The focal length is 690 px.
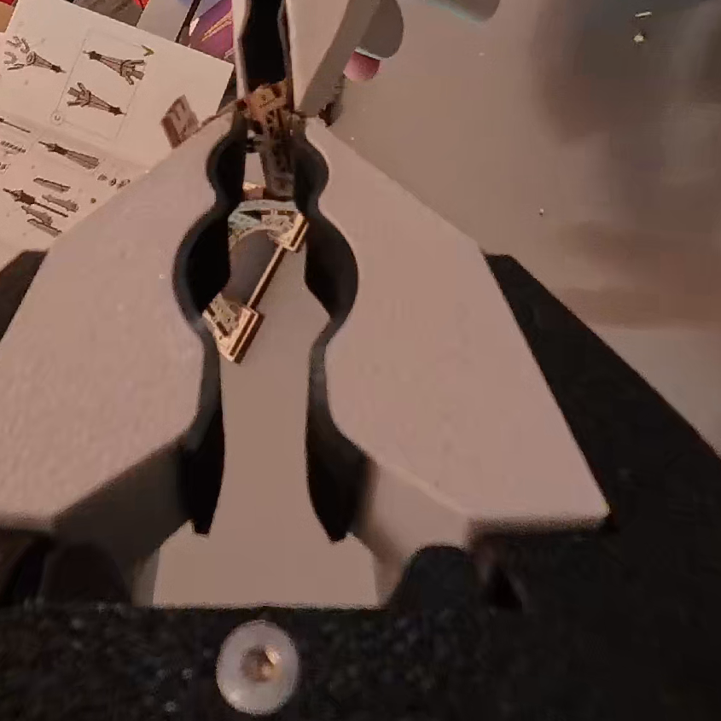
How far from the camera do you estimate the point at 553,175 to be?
232 mm

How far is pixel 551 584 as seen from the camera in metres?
0.068

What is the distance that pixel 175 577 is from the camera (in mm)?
302

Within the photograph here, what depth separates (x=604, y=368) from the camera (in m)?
0.087

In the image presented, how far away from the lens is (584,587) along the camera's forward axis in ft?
0.225

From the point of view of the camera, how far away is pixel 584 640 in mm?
65

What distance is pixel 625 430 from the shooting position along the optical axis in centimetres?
8.1

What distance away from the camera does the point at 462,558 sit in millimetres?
68
